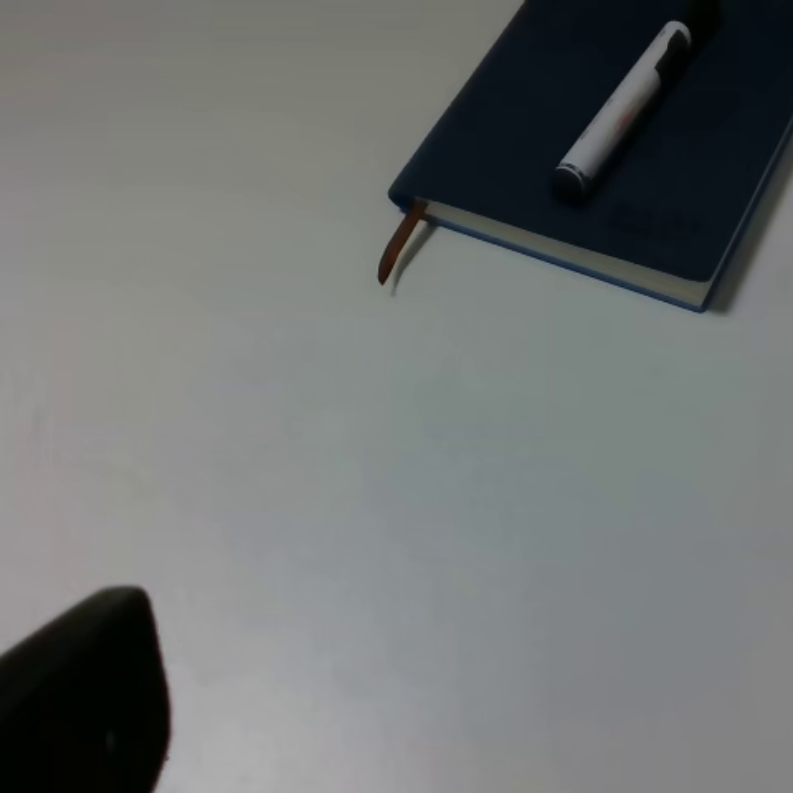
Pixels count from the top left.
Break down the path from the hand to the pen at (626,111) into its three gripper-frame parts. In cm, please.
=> 3.7 right; 2.1 up; 35.0 forward
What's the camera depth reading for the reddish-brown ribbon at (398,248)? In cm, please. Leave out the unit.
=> 43.3
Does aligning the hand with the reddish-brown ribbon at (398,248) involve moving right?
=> nope
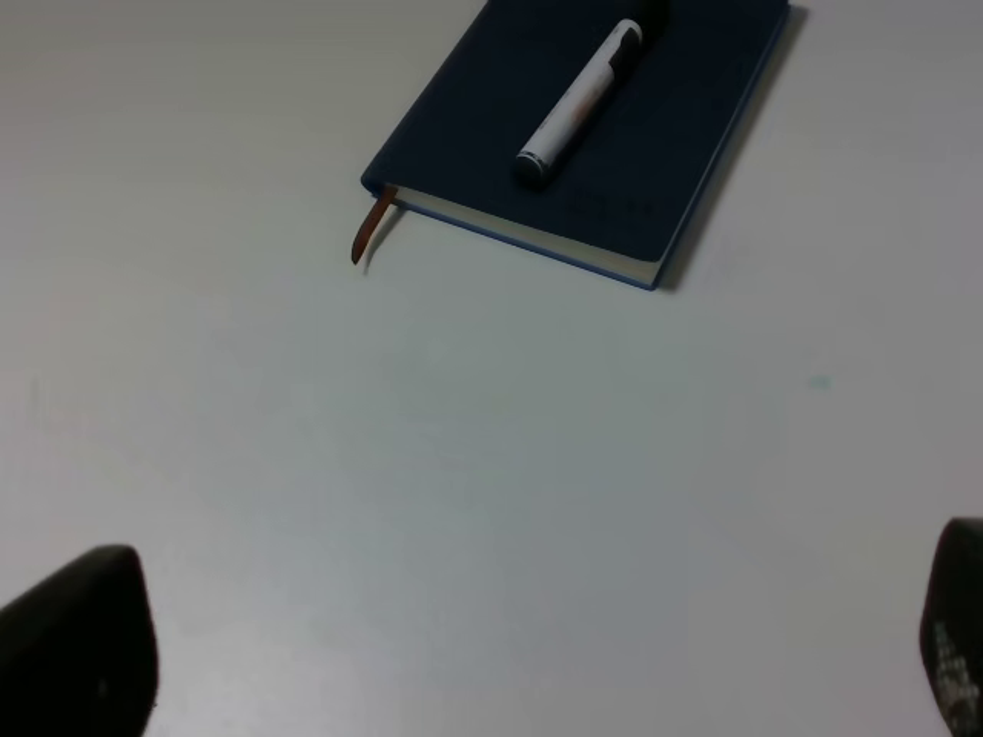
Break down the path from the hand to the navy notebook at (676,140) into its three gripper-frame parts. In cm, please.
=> 8.2 right; 0.5 up; 34.5 forward
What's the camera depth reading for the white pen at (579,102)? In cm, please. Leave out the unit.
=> 43.7
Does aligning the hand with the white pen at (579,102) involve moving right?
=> yep
